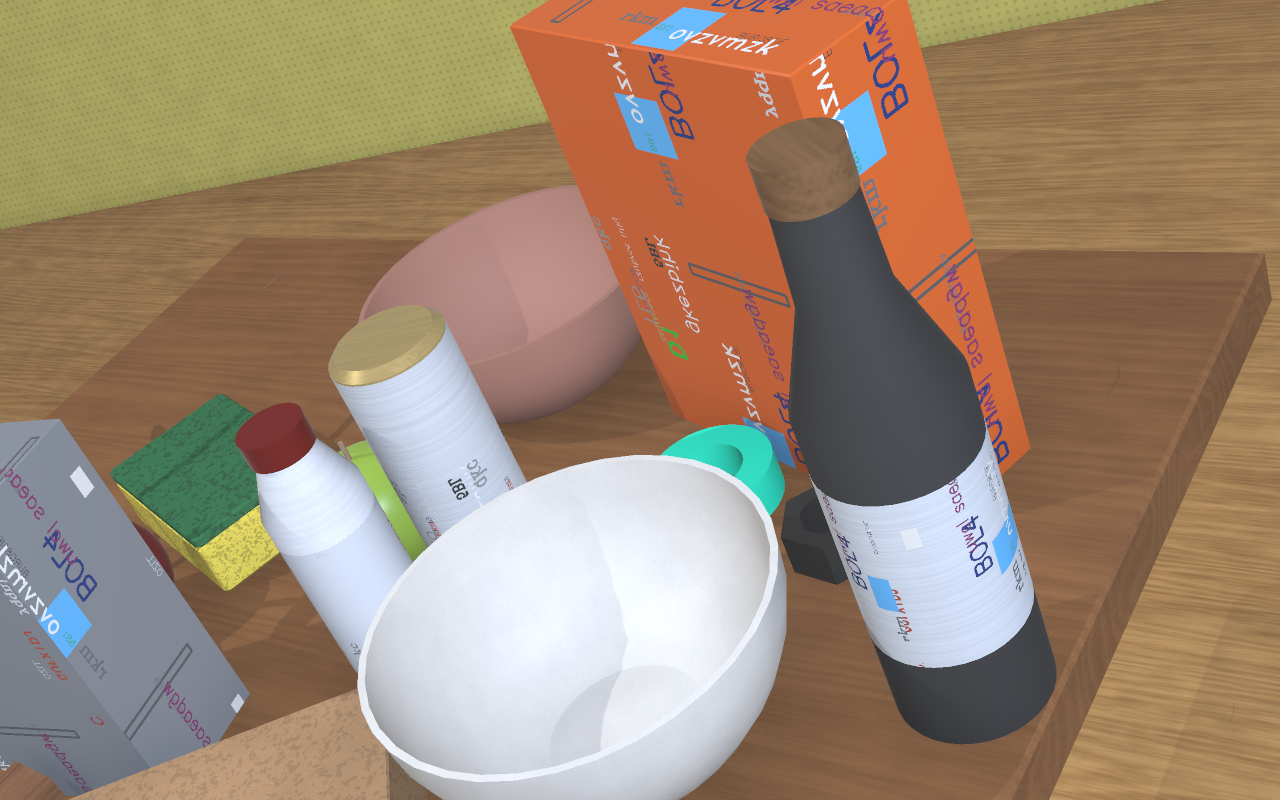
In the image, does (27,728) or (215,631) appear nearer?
(27,728)

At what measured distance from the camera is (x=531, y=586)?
0.681 metres

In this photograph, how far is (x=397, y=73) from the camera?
343.9 cm

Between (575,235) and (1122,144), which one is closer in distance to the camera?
(575,235)

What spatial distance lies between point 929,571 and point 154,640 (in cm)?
34.4

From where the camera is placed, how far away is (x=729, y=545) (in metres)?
0.648

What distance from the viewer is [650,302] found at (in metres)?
0.749

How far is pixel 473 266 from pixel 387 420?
24.7 centimetres

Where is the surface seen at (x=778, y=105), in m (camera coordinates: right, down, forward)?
(0.048, -0.103, 0.573)

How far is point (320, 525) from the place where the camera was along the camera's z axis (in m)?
0.675

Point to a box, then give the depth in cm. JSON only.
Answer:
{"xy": [694, 203], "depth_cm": 66.1}

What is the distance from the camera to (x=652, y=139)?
656 millimetres

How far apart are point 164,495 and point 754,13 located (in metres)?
0.416

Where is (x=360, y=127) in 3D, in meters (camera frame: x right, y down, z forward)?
(-0.605, -0.590, 3.555)

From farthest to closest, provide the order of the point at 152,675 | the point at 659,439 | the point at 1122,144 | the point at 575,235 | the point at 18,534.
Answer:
the point at 1122,144
the point at 575,235
the point at 659,439
the point at 152,675
the point at 18,534

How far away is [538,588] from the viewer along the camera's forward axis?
0.681 metres

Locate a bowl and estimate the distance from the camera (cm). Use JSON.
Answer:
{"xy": [520, 298], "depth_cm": 91.2}

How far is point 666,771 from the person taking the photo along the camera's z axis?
1.806 feet

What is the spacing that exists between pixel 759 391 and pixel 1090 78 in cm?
223.8
